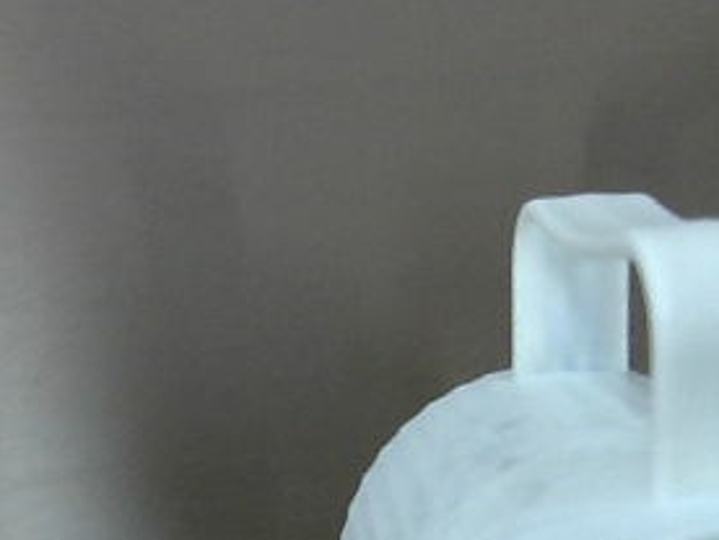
Q: what depth is the spot at pixel column 658, row 473 at
Answer in centimeters. Just the number.
A: 14.3
Q: what depth is the spot at pixel column 190, row 86 at
Answer in centimeters. Just the number.
A: 25.2
Q: what depth is the spot at pixel column 668, row 297 at
Answer in centimeters. Just the number.
A: 13.9
